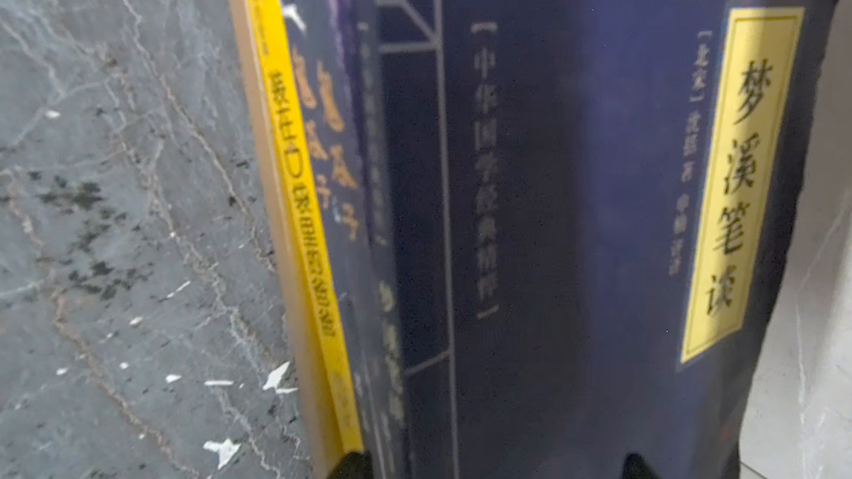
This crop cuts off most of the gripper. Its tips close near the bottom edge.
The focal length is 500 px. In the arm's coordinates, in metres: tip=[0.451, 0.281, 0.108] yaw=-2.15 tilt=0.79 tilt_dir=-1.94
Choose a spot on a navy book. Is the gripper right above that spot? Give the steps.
Navy book: at (585, 209)
Going straight down, the gripper lands at: (297, 290)
Error right in the picture: about 0.027 m
Error up in the picture: about 0.043 m
Picture right, in the arm's axes = (cos(yaw), sin(yaw)) = (cos(-2.15), sin(-2.15)) = (-0.547, -0.837)
Picture up, in the arm's axes = (-sin(yaw), cos(yaw)) = (0.837, -0.547)
Move = error right * picture right + error up * picture up = 0.027 * (-0.547, -0.837) + 0.043 * (0.837, -0.547) = (0.021, -0.046) m
Target = tip + move = (0.451, 0.281) + (0.021, -0.046) = (0.472, 0.235) m
Distance to move = sqrt(0.021^2 + (-0.046)^2) = 0.051 m
Lined up (within 0.02 m)? 0.051 >= 0.02, so no
